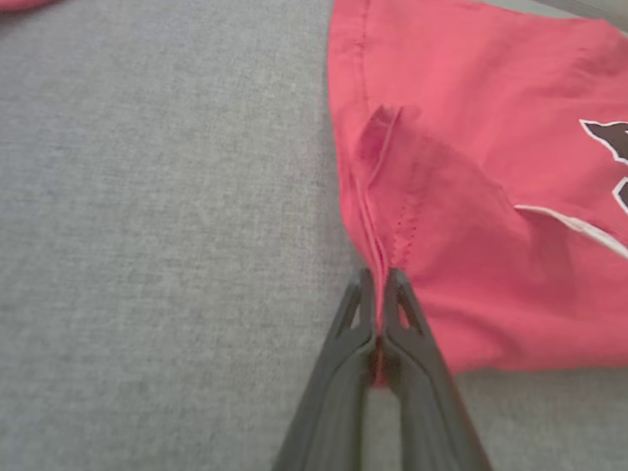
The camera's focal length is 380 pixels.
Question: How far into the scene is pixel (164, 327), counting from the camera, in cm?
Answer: 11.8 centimetres

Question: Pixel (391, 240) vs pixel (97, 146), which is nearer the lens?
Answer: pixel (391, 240)

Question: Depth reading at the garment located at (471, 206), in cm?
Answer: 10.8 centimetres

